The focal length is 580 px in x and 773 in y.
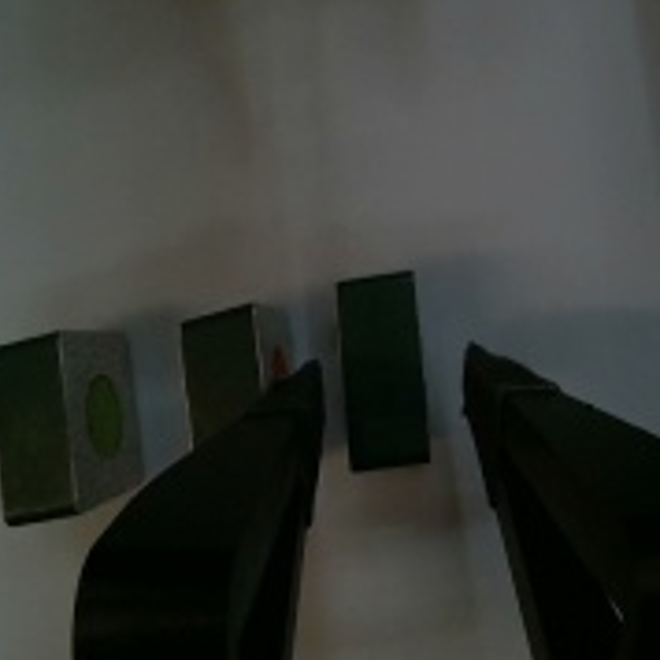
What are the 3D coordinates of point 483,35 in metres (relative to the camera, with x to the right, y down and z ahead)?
(0.048, -0.068, 0.175)

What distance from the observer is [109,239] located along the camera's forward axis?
0.193 m

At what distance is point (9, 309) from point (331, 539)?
12.1 cm

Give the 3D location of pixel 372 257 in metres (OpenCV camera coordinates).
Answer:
(0.013, -0.017, 0.179)

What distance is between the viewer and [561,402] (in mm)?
106

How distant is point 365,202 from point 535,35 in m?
0.065

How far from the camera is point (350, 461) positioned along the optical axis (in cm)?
14.8

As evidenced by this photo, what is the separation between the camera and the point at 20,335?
19.7cm

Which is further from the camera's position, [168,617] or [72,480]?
[72,480]

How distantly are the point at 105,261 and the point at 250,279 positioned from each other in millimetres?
49

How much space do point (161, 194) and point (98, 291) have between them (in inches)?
1.24

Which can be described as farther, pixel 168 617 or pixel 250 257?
pixel 250 257

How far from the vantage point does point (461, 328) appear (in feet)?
0.574

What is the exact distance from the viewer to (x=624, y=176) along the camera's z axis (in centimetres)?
16.8

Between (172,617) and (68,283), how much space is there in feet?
0.474

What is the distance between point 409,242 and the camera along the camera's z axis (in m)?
0.178

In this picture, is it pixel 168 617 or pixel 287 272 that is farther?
pixel 287 272

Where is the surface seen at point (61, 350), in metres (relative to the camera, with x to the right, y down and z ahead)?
(-0.071, 0.004, 0.159)

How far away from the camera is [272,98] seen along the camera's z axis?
0.185m

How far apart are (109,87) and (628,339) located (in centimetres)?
17.5

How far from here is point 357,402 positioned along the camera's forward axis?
14.7 cm
